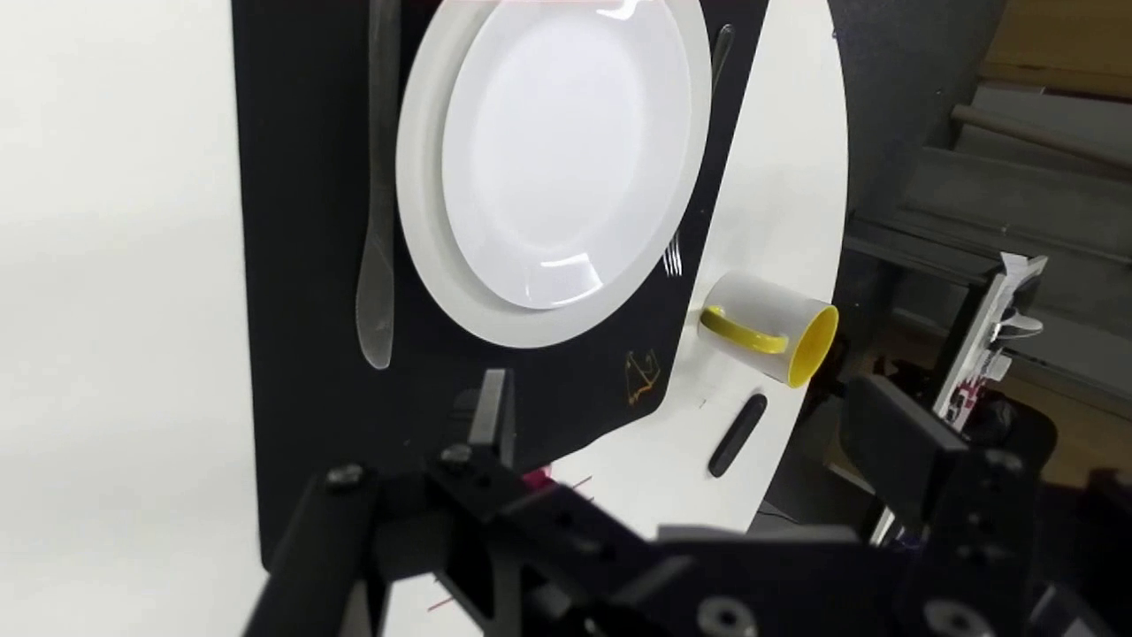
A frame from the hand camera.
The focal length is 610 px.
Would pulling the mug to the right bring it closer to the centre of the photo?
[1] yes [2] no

2

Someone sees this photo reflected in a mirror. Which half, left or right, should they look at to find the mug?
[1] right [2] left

2

